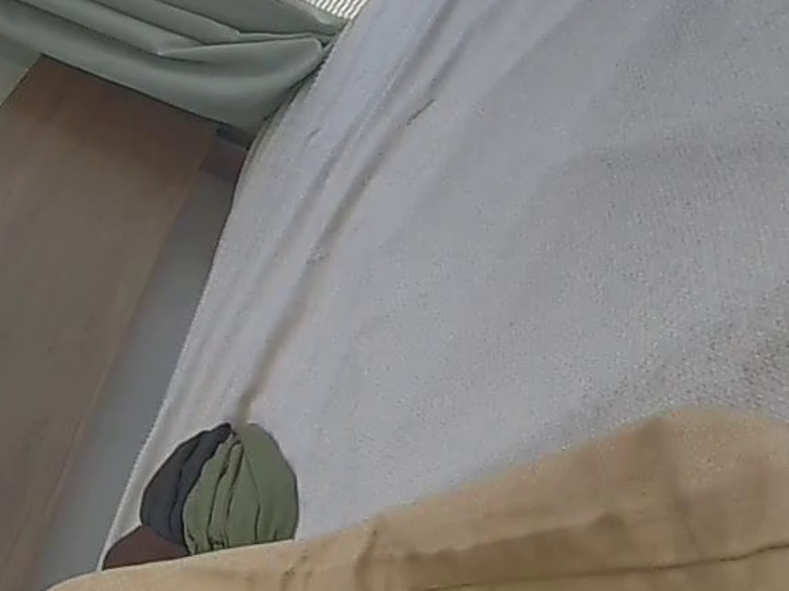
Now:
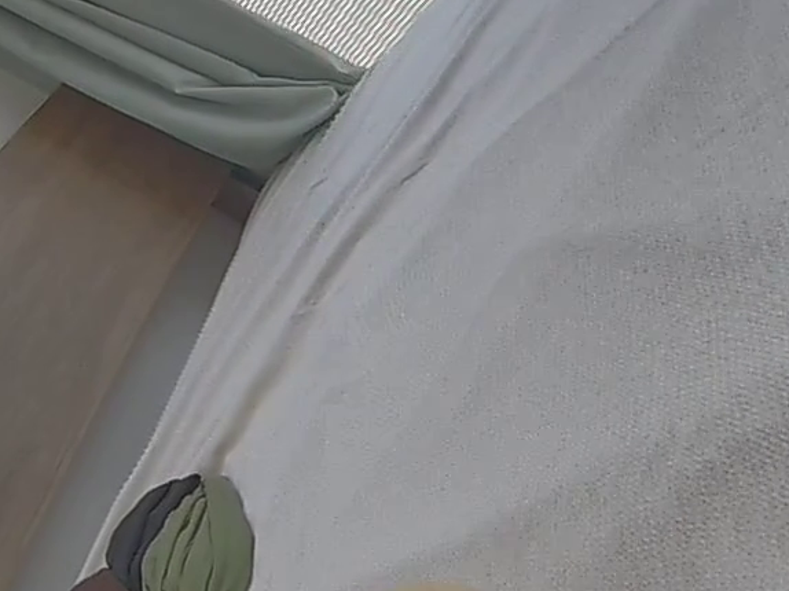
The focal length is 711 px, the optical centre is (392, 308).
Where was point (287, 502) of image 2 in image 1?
[327, 437]
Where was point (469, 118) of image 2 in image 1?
[472, 53]
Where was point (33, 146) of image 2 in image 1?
[17, 121]
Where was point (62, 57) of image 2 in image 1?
[40, 27]
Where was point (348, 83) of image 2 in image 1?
[331, 32]
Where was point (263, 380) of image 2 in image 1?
[282, 326]
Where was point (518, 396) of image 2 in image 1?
[568, 303]
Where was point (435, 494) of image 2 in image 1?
[492, 405]
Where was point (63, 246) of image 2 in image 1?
[56, 218]
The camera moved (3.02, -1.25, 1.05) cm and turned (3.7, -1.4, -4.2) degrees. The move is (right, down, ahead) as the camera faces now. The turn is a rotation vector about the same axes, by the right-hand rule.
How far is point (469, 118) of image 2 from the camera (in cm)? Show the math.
In image 1: (472, 53)
Lens distortion: too large to triangulate
Depth ≈ 54.1 cm
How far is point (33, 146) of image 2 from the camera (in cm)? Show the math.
In image 1: (17, 121)
Lens distortion: too large to triangulate
Depth ≈ 122.0 cm
